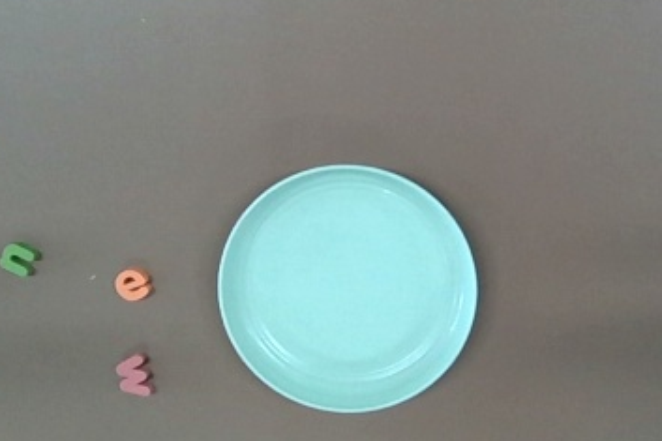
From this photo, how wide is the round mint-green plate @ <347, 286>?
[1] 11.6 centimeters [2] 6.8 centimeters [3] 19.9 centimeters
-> [3] 19.9 centimeters
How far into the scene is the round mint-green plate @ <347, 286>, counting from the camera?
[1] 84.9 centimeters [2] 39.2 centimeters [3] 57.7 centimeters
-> [3] 57.7 centimeters
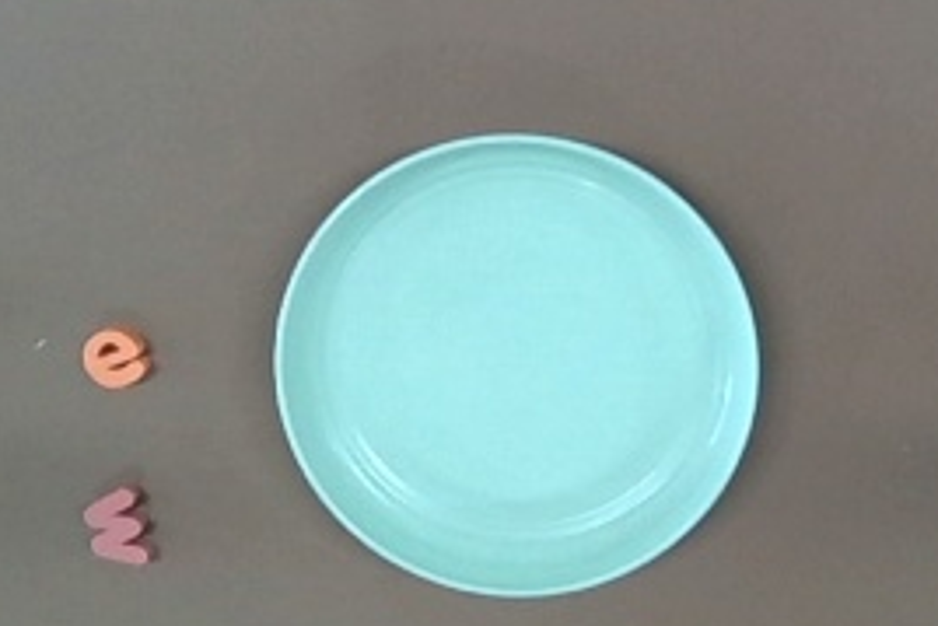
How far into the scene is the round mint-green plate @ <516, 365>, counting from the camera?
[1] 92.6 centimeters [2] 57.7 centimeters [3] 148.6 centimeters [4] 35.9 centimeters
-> [2] 57.7 centimeters
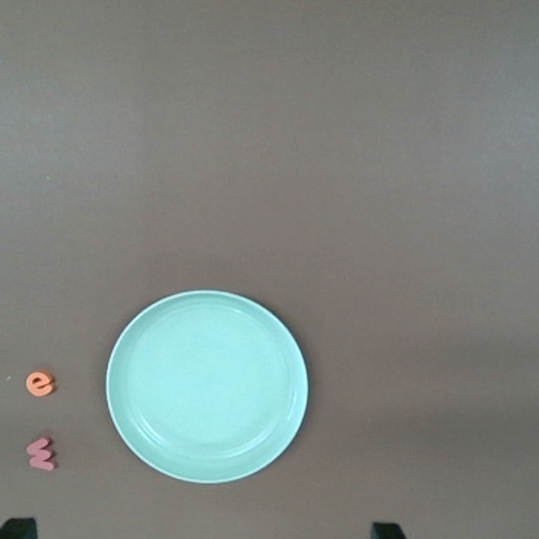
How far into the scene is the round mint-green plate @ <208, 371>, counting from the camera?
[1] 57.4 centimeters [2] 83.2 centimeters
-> [1] 57.4 centimeters
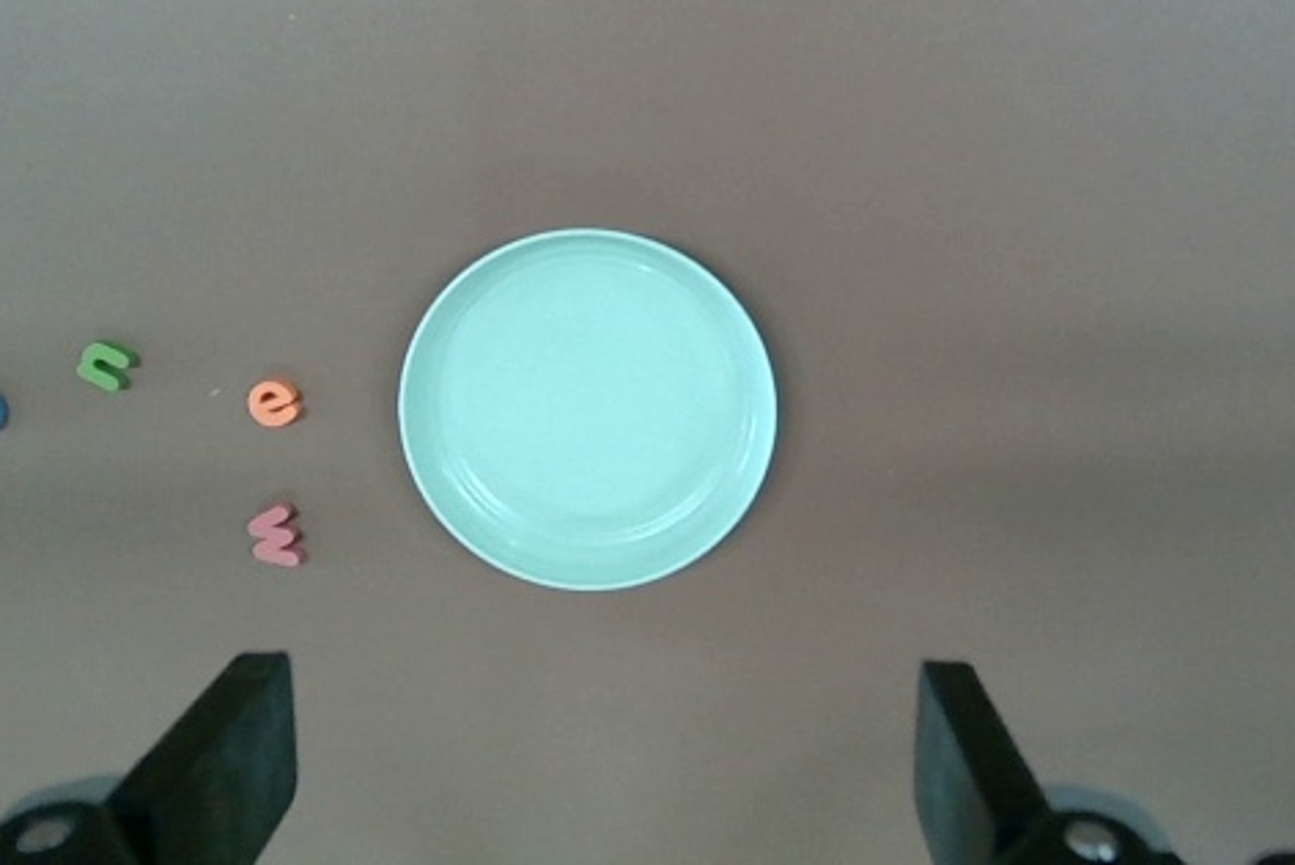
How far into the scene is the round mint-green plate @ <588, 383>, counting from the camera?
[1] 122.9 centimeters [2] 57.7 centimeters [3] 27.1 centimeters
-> [2] 57.7 centimeters
